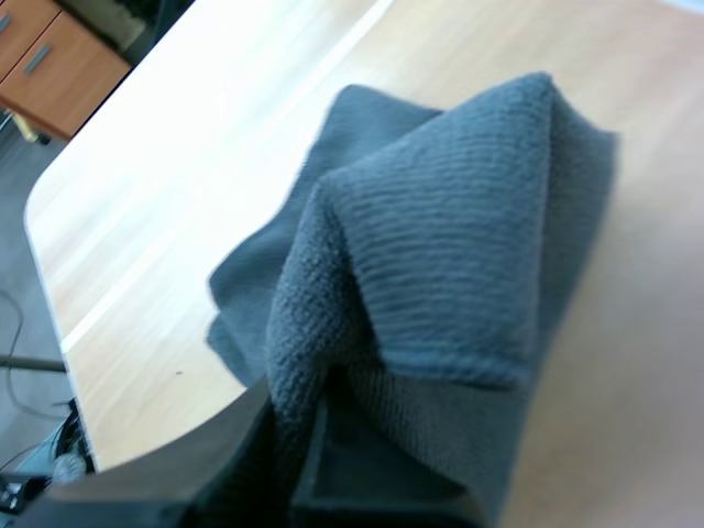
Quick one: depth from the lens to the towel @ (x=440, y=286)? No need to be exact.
10 centimeters from the camera.
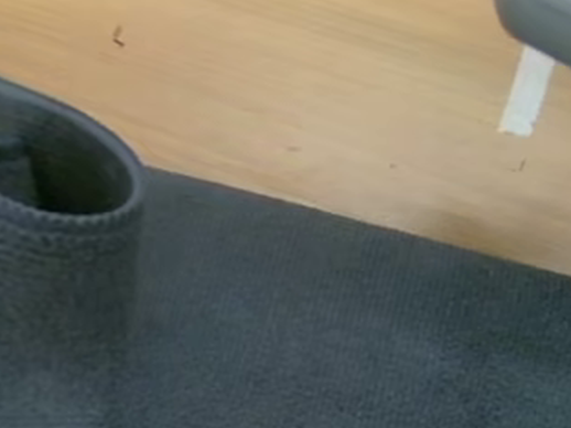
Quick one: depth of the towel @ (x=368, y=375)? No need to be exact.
22 centimeters from the camera.
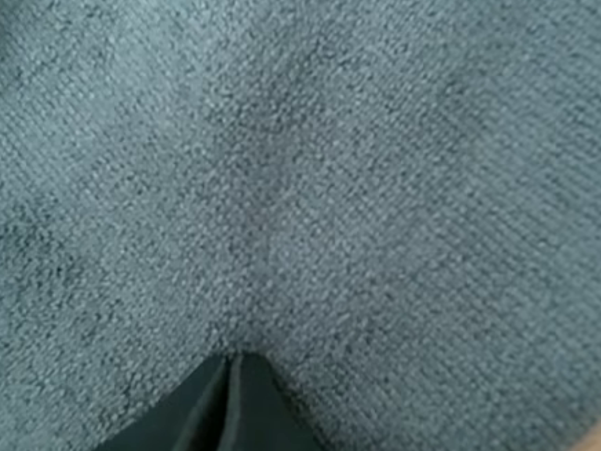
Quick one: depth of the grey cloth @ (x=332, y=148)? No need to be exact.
11 centimeters from the camera.
